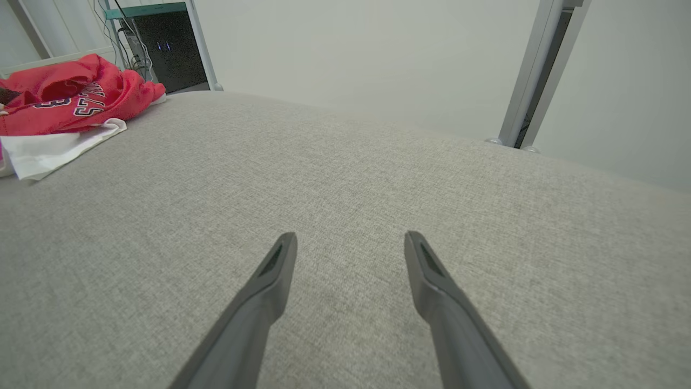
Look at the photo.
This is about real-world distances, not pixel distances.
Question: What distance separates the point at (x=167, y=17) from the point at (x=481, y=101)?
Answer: 184.4 centimeters

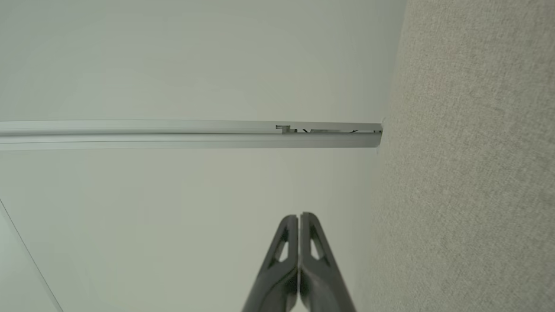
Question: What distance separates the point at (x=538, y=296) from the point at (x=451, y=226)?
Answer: 8.5 centimeters

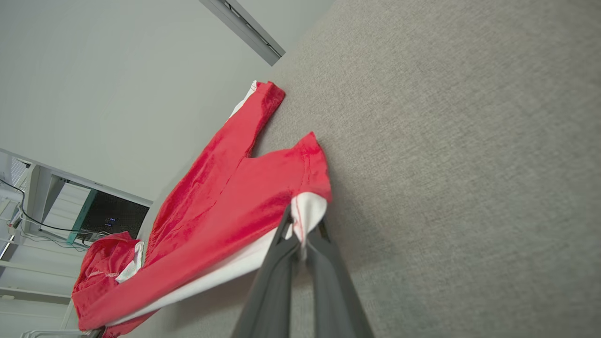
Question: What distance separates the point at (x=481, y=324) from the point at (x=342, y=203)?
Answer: 10.2 centimeters

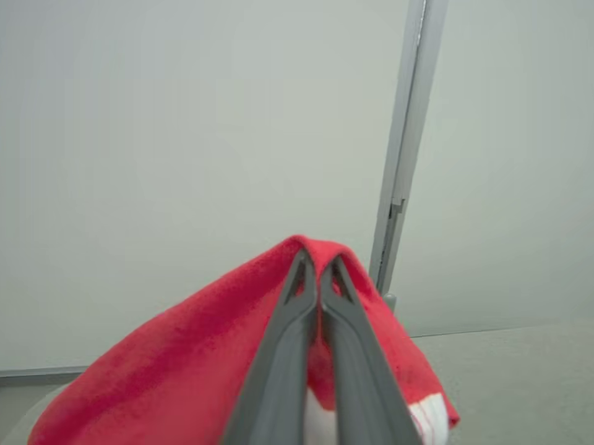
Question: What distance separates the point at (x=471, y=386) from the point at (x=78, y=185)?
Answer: 72.7 centimeters

